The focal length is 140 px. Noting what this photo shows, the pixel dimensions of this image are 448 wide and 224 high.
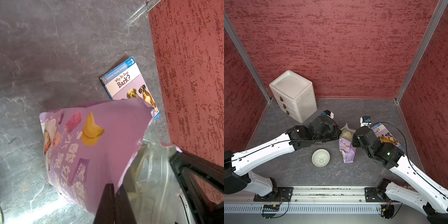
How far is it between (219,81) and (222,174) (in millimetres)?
487

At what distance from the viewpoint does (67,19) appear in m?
0.382

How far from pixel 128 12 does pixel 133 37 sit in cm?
9.2

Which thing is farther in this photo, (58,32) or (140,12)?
(140,12)

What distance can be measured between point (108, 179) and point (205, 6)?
66.3 cm

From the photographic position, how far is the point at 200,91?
54.2 centimetres

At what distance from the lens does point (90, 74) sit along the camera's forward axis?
404 millimetres

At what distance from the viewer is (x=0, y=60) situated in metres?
0.283

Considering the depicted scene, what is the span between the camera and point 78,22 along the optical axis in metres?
0.402

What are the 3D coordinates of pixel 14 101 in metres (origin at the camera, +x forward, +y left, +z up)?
(0.289, 0.194, 0.020)

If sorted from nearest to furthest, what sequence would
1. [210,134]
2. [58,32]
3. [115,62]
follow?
[58,32] → [115,62] → [210,134]

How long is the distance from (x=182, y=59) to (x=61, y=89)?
0.501 m

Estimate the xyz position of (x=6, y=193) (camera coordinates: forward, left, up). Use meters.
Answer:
(0.264, 0.190, -0.139)

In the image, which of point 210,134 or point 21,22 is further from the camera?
point 210,134

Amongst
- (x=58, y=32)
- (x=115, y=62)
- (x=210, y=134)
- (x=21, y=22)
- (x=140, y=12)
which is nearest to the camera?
(x=21, y=22)

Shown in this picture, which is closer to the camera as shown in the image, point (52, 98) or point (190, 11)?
point (52, 98)

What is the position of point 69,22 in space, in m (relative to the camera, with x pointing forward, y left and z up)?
(0.385, 0.114, 0.226)

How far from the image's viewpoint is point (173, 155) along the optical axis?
0.485 ft

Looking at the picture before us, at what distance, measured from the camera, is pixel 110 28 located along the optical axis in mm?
470

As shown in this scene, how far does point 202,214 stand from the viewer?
0.133m

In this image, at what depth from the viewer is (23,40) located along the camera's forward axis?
31.2 centimetres

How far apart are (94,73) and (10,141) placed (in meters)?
0.252

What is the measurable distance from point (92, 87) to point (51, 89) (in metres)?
0.111
